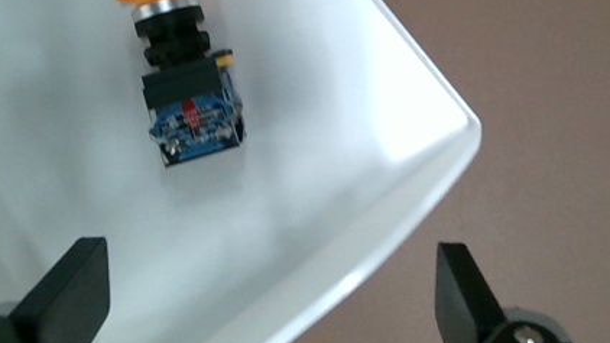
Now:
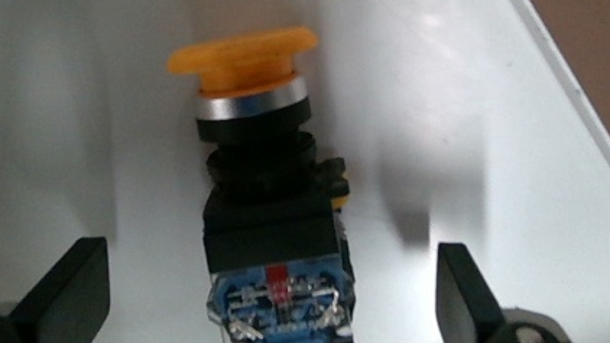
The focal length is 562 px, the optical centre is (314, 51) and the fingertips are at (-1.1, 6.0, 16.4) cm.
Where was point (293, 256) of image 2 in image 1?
[196, 94]
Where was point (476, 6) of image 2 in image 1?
out of view
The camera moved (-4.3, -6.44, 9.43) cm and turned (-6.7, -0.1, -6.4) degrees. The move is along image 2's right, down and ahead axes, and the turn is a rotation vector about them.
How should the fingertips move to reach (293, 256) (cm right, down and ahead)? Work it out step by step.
In image 1: (196, 94)
Lens distortion: small
With the camera's turn undone = (196, 94) rotated by (6.7, 0.1, 6.4) degrees = (197, 15)
Parallax in y = 15 - 256 = -241 px
Pixels from centre = 15 - 51 = -36 px
Depth = (focal length · move down - pixels from centre · move ahead) / parallax = (562 · (-6.44) - (-36) · 9.43) / (-241) = (-3619.28 - (-339.48)) / (-241) = -3279.8 / (-241) = 13.6 cm
Right of the camera = (x - centre x) · depth / focal length = (293 - 314) · 13.6 / 562 = -0.5 cm
Down from the camera = (y - centre y) · depth / focal length = (256 - 51) · 13.6 / 562 = 5.0 cm
From the fingertips = (right, down, depth) - fingertips = (-0.5, 5.0, 13.6) - (-1.1, 6.0, 16.4) = (0.6, -1.0, -2.8) cm
Would the fingertips close on that exact spot? maybe
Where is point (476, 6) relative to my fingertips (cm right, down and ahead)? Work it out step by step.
In image 1: out of view, so can't triangulate
Depth by eye ≈ 15.9 cm
Right of the camera = (x - centre x) · depth / focal length = (476 - 314) · 15.9 / 562 = 4.6 cm
Down from the camera = (y - centre y) · depth / focal length = (6 - 51) · 15.9 / 562 = -1.3 cm
From the fingertips = (right, down, depth) - fingertips = (4.6, -1.3, 15.9) - (-1.1, 6.0, 16.4) = (5.7, -7.3, -0.5) cm
Would the fingertips close on that exact spot? no
